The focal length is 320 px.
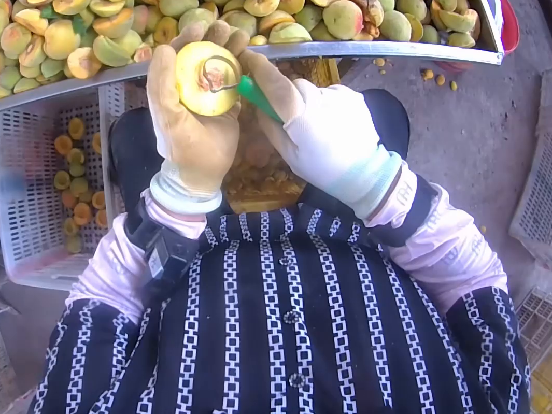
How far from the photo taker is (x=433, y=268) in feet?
0.930

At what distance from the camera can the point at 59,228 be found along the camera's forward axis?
854 millimetres

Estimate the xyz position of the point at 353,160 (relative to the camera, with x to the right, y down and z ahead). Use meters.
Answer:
(0.064, -0.036, 0.252)

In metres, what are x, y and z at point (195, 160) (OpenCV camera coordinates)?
(-0.065, -0.038, 0.250)

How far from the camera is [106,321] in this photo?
0.241 m

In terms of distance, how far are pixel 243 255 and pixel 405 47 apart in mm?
387

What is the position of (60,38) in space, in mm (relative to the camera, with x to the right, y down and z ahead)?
(-291, -244, 326)

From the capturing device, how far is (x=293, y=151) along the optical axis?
0.868 ft

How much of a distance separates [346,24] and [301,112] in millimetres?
250

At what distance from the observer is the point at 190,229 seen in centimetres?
28.4

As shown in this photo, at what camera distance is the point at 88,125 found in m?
0.846

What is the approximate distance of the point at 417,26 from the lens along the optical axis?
1.396ft

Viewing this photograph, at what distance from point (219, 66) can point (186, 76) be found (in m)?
0.033

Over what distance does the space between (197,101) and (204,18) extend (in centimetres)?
22.9

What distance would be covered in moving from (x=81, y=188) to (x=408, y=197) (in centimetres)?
91.1

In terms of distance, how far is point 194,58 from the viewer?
0.750 ft

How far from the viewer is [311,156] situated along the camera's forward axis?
24.9 cm
